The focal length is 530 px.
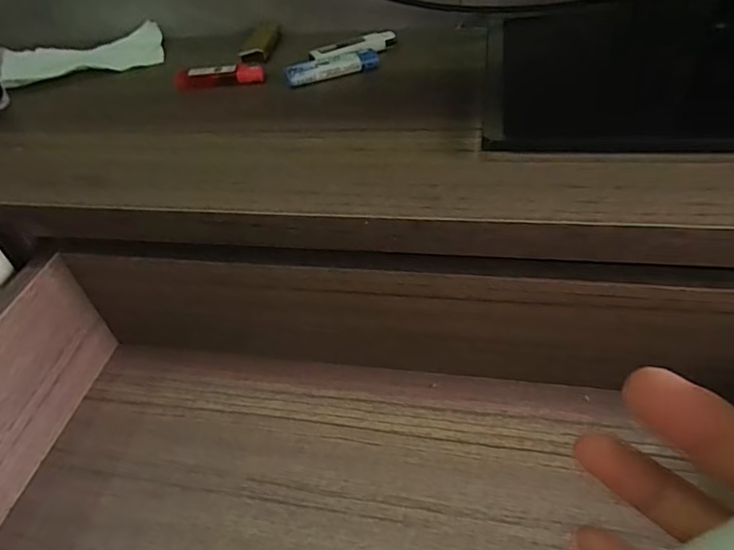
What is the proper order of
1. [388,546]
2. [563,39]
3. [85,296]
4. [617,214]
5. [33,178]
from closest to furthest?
[617,214], [388,546], [33,178], [85,296], [563,39]

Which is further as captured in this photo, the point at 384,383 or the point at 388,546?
the point at 384,383

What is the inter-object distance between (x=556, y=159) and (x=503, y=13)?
231 millimetres

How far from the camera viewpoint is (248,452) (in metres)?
0.390

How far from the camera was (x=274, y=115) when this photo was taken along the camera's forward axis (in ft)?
1.388

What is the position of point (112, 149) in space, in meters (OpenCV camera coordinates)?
(-0.197, -0.097, 0.411)

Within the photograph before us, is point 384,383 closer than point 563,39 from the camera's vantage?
Yes

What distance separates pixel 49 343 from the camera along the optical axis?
1.337 feet

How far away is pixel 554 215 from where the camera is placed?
0.293m

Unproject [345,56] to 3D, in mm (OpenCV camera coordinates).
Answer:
(-18, -187, 455)

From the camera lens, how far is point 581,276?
328mm

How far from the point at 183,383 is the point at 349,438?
0.498 ft

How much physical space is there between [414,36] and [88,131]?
0.994ft

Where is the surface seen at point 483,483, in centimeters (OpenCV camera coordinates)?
(7.8, 14.1, 35.9)

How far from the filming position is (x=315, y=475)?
373 millimetres

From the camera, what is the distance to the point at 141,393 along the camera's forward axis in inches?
17.32

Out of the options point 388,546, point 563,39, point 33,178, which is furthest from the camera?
point 563,39

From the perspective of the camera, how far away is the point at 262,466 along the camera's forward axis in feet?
1.251

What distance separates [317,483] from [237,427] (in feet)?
0.266

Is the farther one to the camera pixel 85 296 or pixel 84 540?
pixel 85 296

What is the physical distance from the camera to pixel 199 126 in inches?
16.60

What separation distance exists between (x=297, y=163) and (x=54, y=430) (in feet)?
0.934

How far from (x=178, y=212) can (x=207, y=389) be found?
16.6 centimetres
